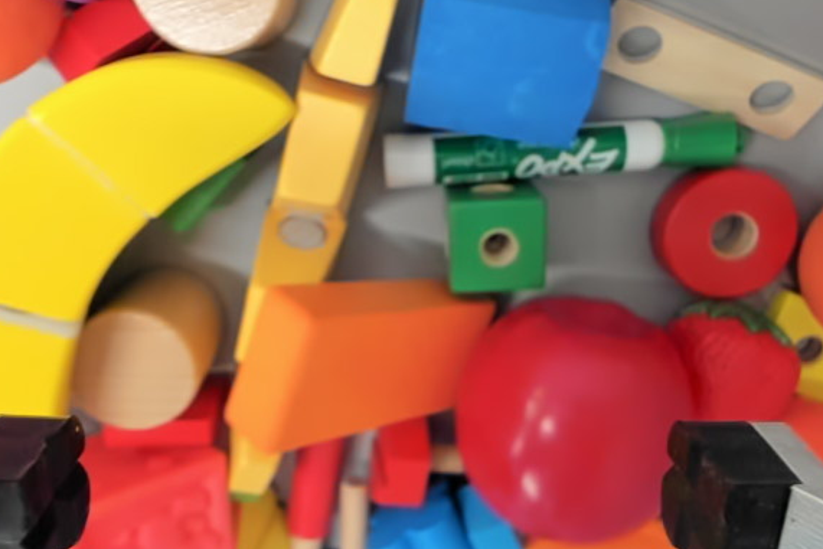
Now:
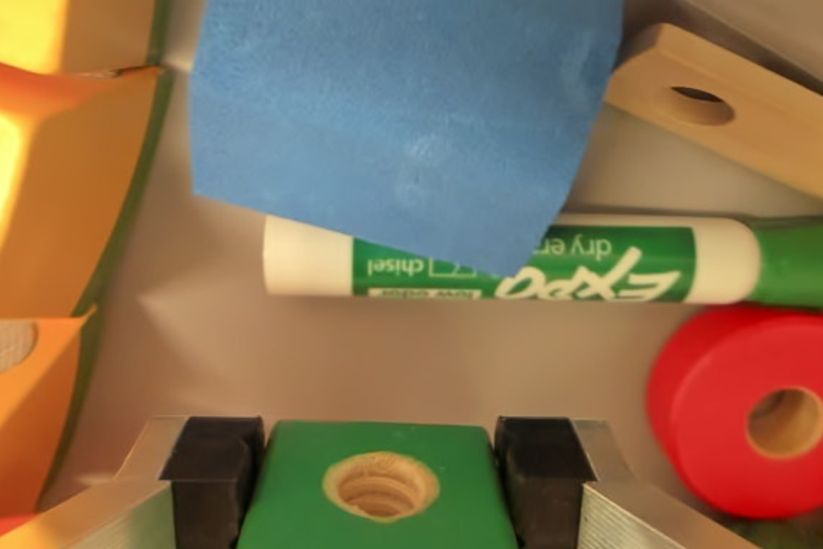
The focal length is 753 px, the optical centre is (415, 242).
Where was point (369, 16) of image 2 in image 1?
[495, 28]
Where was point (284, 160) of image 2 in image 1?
[455, 102]
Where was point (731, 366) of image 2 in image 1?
[696, 204]
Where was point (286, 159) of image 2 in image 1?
[456, 101]
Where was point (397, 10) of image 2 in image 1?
[507, 24]
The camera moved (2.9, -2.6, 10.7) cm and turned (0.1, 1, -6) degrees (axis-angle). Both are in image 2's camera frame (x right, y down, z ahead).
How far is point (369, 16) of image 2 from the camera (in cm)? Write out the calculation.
In image 1: (495, 28)
Lens distortion: small
Without the rotation = (495, 28) rotated by (-0.1, -1, 6) degrees = (504, 39)
Parallax in x = 504 − 369 = 135 px
Pixels from centre = 504 − 415 = 89 px
Depth = (focal length × move right − pixels from centre × move ahead) / parallax = (753 × 2.9 − 89 × 10.7) / 135 = (2183.7 − 952.3) / 135 = 1231.4 / 135 = 9.1 cm
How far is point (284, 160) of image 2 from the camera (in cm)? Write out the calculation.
In image 1: (455, 102)
Lens distortion: small
Without the rotation = (455, 102) rotated by (-0.1, -1, 6) degrees = (456, 108)
Parallax in x = 456 − 284 = 172 px
Pixels from centre = 456 − 415 = 41 px
Depth = (focal length × move right − pixels from centre × move ahead) / parallax = (753 × 2.9 − 41 × 10.7) / 172 = (2183.7 − 438.7) / 172 = 1745 / 172 = 10.1 cm
